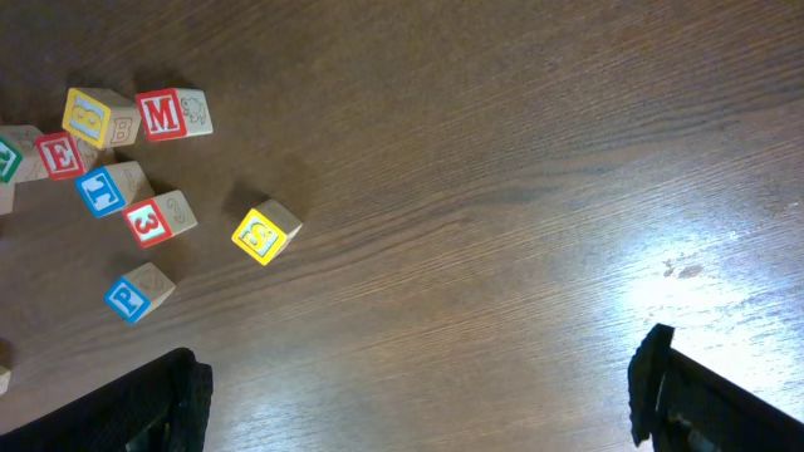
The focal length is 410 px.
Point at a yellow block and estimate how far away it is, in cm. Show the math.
Position in the image: (258, 236)
Edge pixels: (242, 223), (277, 251)
Span in the image = √((277 - 242)² + (251 - 223)²) = 45 px
True span ≈ 3.1 cm
Distance from the camera = focal length × true span / span in the image = 410 × 3.1 / 45 = 28.2 cm
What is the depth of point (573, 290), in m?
0.29
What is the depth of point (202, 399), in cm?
9.2
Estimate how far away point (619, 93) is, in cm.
25.2
